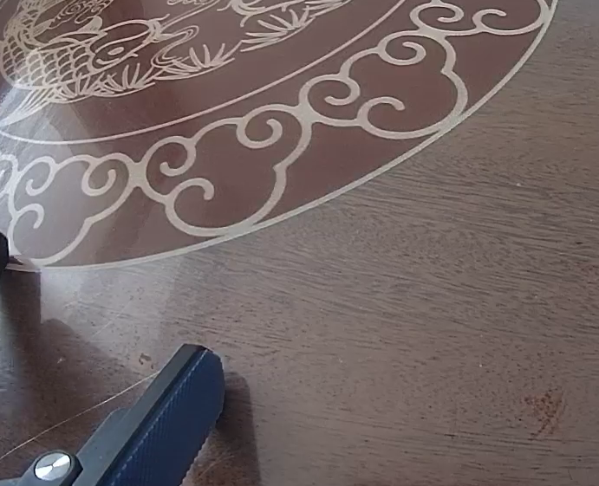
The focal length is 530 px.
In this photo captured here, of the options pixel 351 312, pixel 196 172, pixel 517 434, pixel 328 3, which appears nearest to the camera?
pixel 517 434

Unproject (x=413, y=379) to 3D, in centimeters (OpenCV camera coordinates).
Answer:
(2.4, 3.1, 11.4)

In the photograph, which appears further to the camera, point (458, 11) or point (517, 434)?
point (458, 11)

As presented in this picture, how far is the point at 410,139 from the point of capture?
14.9 centimetres

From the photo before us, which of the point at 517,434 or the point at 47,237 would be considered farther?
the point at 47,237

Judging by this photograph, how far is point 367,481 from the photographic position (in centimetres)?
10.5

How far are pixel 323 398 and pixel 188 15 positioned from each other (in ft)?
0.549

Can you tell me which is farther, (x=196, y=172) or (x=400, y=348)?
(x=196, y=172)

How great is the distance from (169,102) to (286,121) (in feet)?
0.156

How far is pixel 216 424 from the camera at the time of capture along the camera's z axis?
4.71 inches

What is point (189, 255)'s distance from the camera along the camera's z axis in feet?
0.476

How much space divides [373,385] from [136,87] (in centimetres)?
13.9

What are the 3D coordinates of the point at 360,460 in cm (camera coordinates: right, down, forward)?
(1.1, 4.7, 10.8)

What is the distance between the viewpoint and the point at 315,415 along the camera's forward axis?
115 millimetres

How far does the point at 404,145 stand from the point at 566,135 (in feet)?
0.157

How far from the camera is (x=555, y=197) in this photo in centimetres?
12.8

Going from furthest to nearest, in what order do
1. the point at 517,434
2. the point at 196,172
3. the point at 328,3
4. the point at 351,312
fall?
the point at 328,3 → the point at 196,172 → the point at 351,312 → the point at 517,434

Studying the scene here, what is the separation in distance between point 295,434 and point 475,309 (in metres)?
0.051

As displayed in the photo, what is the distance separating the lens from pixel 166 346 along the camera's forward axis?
0.133 metres

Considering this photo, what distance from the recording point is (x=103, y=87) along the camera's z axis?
19.6 cm

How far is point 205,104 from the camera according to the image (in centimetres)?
17.5

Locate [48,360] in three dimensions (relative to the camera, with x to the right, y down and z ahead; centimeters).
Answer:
(-7.3, 3.4, 13.8)

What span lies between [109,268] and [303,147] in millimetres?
68
